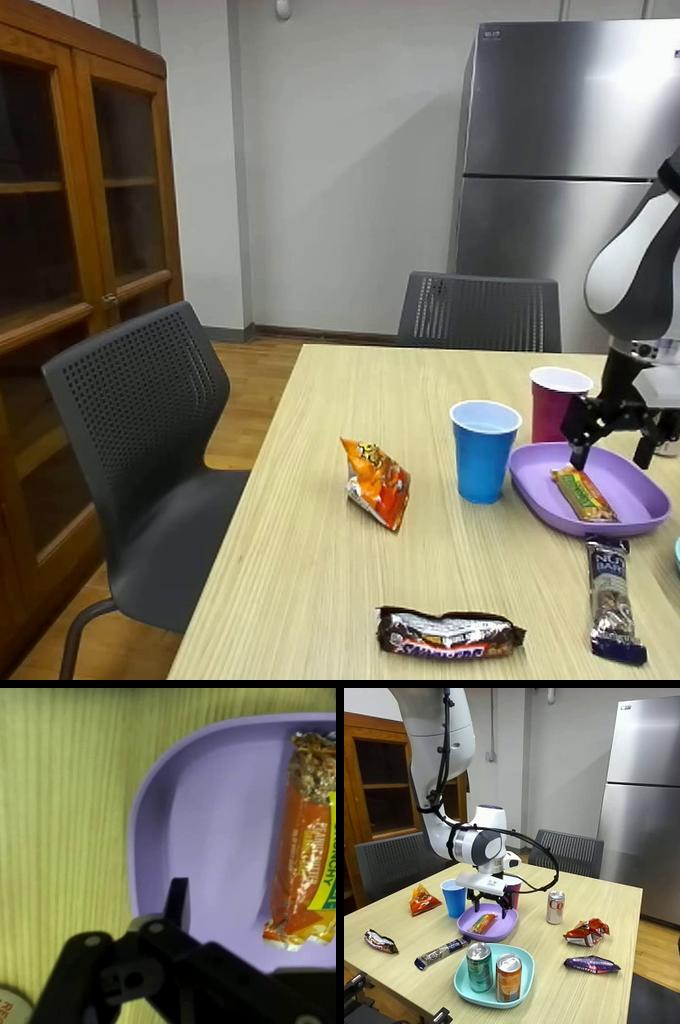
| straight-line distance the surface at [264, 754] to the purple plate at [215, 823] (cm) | 4.8 |
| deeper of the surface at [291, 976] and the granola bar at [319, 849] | granola bar at [319, 849] |
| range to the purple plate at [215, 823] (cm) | 21.0 |
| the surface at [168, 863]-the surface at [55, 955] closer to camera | surface at [168, 863] |
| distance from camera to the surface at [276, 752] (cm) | 19.0 |
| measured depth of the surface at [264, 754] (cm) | 19.1 |
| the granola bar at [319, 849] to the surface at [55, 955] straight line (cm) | 18.8 |
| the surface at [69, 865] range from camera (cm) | 23.0 |
